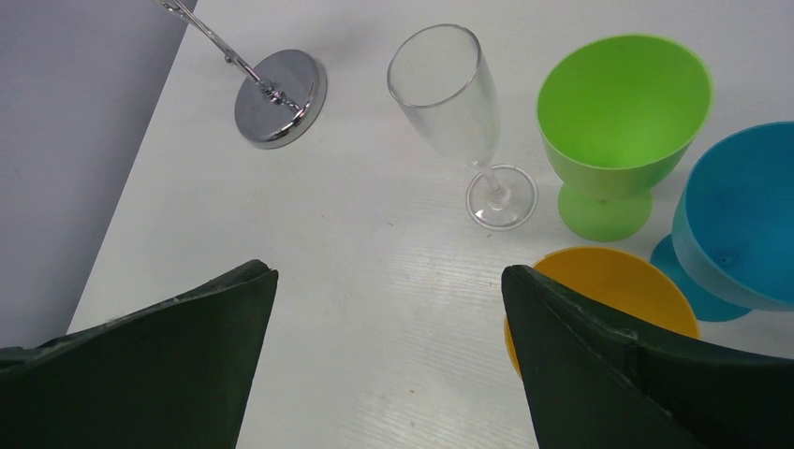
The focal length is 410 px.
[request] The direction from the blue cup at (731,231) to the green cup at (624,98) in the image: down or up?
[reply] up
[request] With a forward move of 20 cm, do the fingertips end up beyond where they'd be level with the blue cup at (731,231)? True or false?
[reply] true
[request] Would 30 cm of travel straight ahead put the fingertips short of the green cup at (624,98)? True or false?
[reply] false
[request] Quick one: left or right to back the gripper off from the green cup at (624,98)?
[reply] left
[request] Does the blue cup at (731,231) show up to the right of the hand in the frame? True or false?
[reply] true
